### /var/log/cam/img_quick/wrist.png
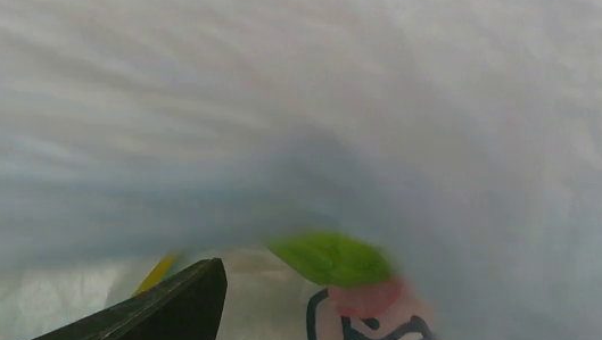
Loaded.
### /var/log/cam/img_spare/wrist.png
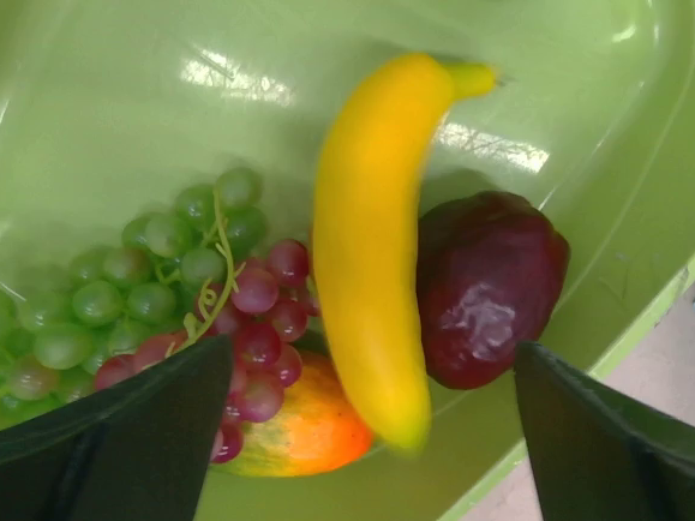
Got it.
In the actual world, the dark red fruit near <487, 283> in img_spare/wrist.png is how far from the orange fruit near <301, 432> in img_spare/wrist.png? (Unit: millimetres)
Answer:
105
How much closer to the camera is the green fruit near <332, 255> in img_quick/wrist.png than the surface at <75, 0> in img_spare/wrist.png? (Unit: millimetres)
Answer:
38
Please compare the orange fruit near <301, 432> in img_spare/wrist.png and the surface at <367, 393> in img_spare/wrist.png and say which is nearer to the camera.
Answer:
surface at <367, 393> in img_spare/wrist.png
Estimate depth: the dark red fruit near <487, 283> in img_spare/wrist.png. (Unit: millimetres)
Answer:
195
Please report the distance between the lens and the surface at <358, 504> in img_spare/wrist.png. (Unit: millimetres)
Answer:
258
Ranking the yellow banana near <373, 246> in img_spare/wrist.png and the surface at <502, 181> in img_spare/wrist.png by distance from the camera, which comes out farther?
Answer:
surface at <502, 181> in img_spare/wrist.png
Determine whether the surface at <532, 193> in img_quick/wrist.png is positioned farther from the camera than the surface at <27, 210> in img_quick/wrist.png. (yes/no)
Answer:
no
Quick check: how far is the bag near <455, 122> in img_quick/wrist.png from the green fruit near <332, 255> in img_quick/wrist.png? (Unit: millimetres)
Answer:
82
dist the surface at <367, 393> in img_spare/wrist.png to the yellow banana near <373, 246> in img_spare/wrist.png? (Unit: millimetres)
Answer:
56
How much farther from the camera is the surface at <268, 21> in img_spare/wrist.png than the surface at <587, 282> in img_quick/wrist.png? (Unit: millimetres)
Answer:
30
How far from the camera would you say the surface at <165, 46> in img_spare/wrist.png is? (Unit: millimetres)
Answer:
222
